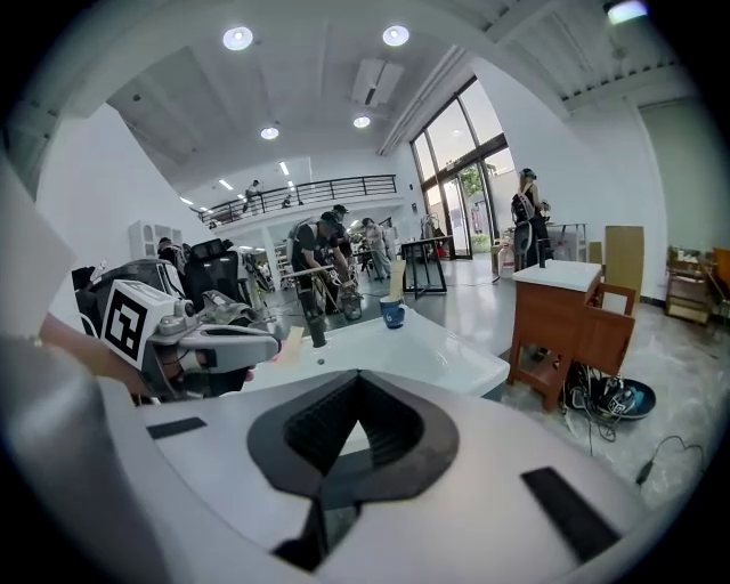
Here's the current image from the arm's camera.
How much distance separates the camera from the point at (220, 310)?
1.022 meters.

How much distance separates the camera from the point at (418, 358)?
0.356 meters.

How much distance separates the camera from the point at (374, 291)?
2.999 meters.

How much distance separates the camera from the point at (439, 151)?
3.996 meters.

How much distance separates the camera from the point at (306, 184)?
5.544 meters.

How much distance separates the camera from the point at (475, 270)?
3.106 meters.

